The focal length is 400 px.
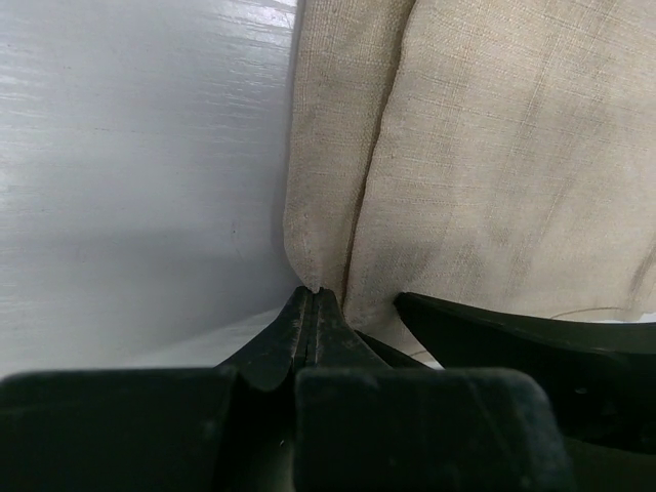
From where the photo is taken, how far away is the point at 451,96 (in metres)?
0.137

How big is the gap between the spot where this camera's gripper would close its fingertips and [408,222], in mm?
45

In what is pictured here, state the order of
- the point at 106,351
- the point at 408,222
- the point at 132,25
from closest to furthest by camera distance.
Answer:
the point at 132,25 < the point at 106,351 < the point at 408,222

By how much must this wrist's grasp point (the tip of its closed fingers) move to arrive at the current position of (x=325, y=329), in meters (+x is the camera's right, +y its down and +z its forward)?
(0.004, 0.003, -0.050)

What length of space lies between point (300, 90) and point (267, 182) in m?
0.029

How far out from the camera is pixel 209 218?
123 millimetres

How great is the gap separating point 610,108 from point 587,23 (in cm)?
4.2

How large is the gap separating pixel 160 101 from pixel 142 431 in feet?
0.309

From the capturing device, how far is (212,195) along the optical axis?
120 millimetres

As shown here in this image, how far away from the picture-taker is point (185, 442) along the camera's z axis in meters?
0.030

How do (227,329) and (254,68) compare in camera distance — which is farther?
(227,329)

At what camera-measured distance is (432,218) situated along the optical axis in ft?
0.512

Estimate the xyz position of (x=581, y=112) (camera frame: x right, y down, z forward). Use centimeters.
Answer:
(10.5, -5.8, 16.6)

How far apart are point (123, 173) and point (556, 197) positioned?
0.585 ft

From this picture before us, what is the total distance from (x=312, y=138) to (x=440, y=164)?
5.2 cm

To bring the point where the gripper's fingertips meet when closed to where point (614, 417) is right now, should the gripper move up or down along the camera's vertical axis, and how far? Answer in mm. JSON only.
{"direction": "down", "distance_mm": 31}

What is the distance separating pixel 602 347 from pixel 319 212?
93 mm

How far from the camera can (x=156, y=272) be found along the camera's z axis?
12.4 cm

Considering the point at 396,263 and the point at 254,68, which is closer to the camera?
the point at 254,68

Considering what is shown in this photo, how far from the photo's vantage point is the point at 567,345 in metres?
0.117

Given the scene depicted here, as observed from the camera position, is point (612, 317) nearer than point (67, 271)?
No

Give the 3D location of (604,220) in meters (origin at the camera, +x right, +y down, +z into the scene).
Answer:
(0.144, -0.016, 0.209)

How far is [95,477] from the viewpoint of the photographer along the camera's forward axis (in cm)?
2.9

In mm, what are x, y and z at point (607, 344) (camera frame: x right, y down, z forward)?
(78, 26, 112)

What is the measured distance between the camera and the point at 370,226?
0.147m

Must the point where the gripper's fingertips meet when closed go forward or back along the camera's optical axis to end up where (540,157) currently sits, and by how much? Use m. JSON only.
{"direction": "forward", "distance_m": 0.020}

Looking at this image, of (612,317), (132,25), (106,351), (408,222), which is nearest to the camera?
(132,25)
